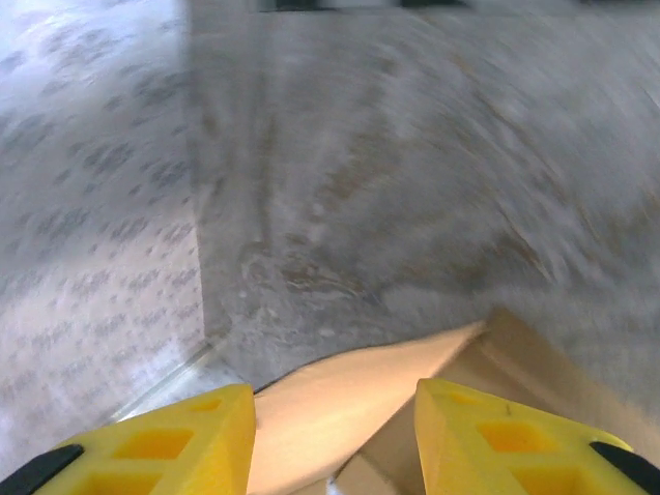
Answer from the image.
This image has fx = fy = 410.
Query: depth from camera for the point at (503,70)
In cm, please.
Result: Depth: 21.6 cm.
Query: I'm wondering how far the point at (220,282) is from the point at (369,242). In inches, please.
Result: I get 14.7 in.
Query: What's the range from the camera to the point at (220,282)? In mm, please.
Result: 663 mm from the camera.
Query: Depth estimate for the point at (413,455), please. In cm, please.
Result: Somewhere near 42.2 cm.
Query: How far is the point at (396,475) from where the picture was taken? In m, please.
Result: The depth is 0.427 m.
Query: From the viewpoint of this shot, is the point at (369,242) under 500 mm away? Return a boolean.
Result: True
